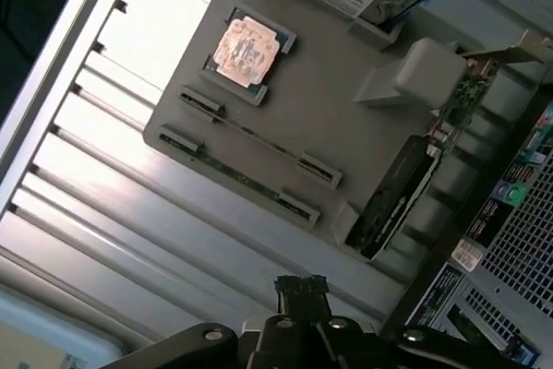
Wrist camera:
Q1. Measured side to side, is the processor chip at (248, 47) larger than 4 inches? Answer yes or no.
A1. No.

